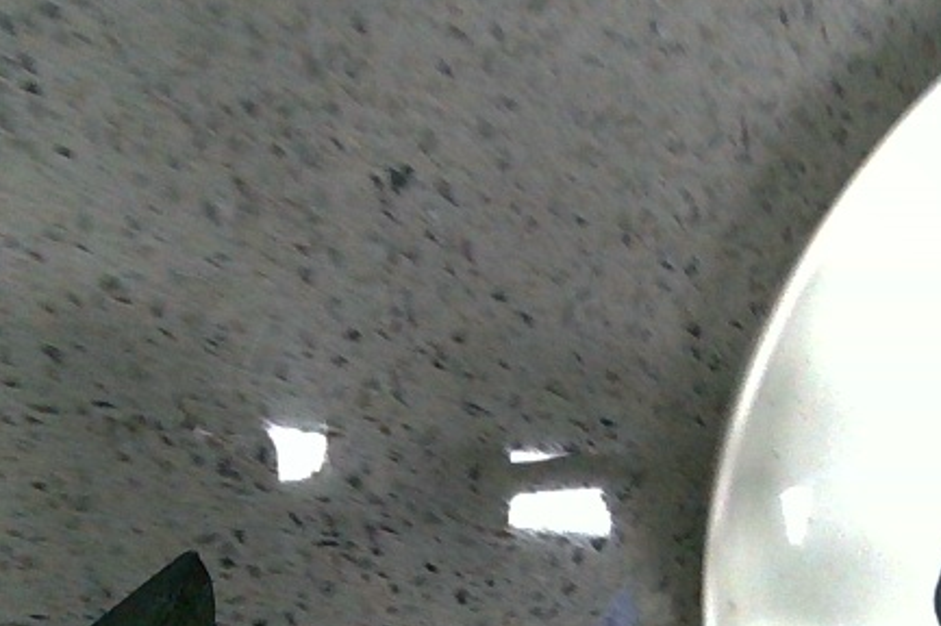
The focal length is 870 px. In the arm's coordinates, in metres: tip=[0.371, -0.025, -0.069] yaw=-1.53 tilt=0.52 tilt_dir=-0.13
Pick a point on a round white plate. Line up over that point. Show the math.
Round white plate: pixel (935, 396)
Where the gripper would land: (527, 535)
Error right in the image ≈ 0.065 m
Error up in the image ≈ 0.023 m
Image right, in the arm's axes = (cos(yaw), sin(yaw)) = (cos(-1.53), sin(-1.53)) = (0.041, -0.999)
Image up, in the arm's axes = (-sin(yaw), cos(yaw)) = (0.999, 0.041)
Move = error right × image right + error up × image up = 0.065 × (0.041, -0.999) + 0.023 × (0.999, 0.041) = (0.026, -0.064) m
Target = tip + move = (0.371, -0.025) + (0.026, -0.064) = (0.397, -0.089) m
Distance to move = √(0.026² + (-0.064)²) = 0.069 m
Already lined up (within 0.02 m)? 0.069 ≥ 0.02, so no
